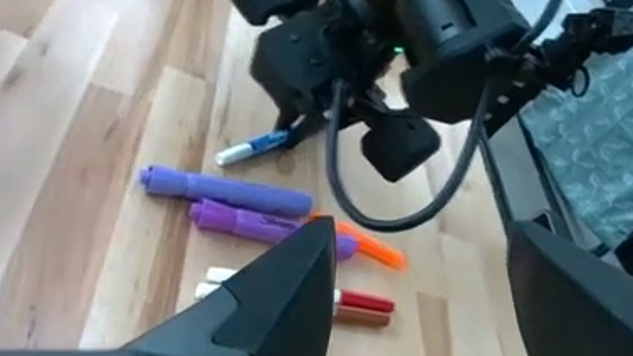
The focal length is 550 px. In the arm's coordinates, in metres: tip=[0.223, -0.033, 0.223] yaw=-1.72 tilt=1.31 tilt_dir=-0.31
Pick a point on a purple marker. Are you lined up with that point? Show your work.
Purple marker: pixel (266, 198)
Spot straight below the gripper: below the picture
Offset right in the picture ≈ 0.015 m
Offset up in the picture ≈ 0.212 m
Picture right, in the arm's axes = (cos(yaw), sin(yaw)) = (cos(-1.72), sin(-1.72)) = (-0.149, -0.989)
Picture up, in the arm's axes = (-sin(yaw), cos(yaw)) = (0.989, -0.149)
Move = offset right * picture right + offset up * picture up = 0.015 * (-0.149, -0.989) + 0.212 * (0.989, -0.149) = (0.207, -0.046) m
New position = tip + move = (0.223, -0.033) + (0.207, -0.046) = (0.430, -0.079) m
Distance to move = sqrt(0.207^2 + (-0.046)^2) = 0.212 m
Lined up (within 0.02 m)? 0.212 >= 0.02, so no
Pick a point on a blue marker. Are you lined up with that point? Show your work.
Blue marker: pixel (257, 146)
Spot straight below the gripper: below the picture
Offset right in the picture ≈ -0.003 m
Offset up in the picture ≈ 0.261 m
Picture right, in the arm's axes = (cos(yaw), sin(yaw)) = (cos(-1.72), sin(-1.72)) = (-0.149, -0.989)
Picture up, in the arm's axes = (-sin(yaw), cos(yaw)) = (0.989, -0.149)
Move = offset right * picture right + offset up * picture up = -0.003 * (-0.149, -0.989) + 0.261 * (0.989, -0.149) = (0.259, -0.036) m
New position = tip + move = (0.223, -0.033) + (0.259, -0.036) = (0.482, -0.069) m
Distance to move = sqrt(0.259^2 + (-0.036)^2) = 0.261 m
Lined up (within 0.02 m)? 0.261 >= 0.02, so no
